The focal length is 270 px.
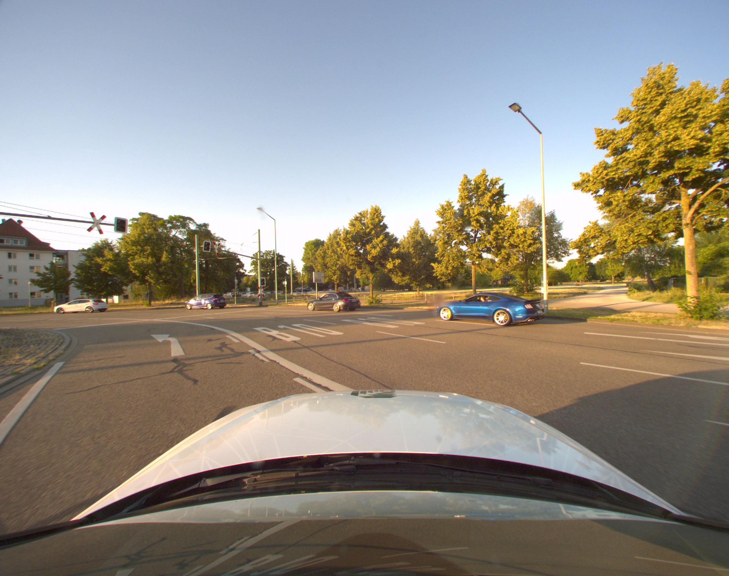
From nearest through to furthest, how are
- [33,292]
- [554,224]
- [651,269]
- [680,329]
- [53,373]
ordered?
[53,373] < [680,329] < [554,224] < [651,269] < [33,292]

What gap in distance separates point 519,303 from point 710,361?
206 inches

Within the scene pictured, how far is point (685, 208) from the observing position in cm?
1112

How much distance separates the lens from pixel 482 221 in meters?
17.3

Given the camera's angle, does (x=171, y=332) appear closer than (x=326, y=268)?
Yes

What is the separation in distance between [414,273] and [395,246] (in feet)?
18.2

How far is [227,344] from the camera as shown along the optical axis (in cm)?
778

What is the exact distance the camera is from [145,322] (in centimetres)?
1425

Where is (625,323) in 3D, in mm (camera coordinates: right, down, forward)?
(10129, 1433, 10799)

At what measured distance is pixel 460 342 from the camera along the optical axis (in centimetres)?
754

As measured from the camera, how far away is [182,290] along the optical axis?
44644 mm

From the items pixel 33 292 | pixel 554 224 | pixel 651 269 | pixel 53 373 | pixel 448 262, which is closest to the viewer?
pixel 53 373

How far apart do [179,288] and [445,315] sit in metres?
56.6

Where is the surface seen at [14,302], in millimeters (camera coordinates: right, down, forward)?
(-72535, 3185, 55776)

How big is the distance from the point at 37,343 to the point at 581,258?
68.2 ft

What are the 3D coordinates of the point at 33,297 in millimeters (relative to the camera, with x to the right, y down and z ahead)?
(-71198, 2363, 57710)

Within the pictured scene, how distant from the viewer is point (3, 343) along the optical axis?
8.09 metres

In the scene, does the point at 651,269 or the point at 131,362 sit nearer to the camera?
the point at 131,362

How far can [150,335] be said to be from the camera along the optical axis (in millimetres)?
9745

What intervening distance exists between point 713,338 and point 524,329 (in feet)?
15.6

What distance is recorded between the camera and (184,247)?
39075 mm

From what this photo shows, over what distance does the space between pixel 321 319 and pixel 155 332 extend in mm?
6629

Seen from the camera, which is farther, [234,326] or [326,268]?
[326,268]
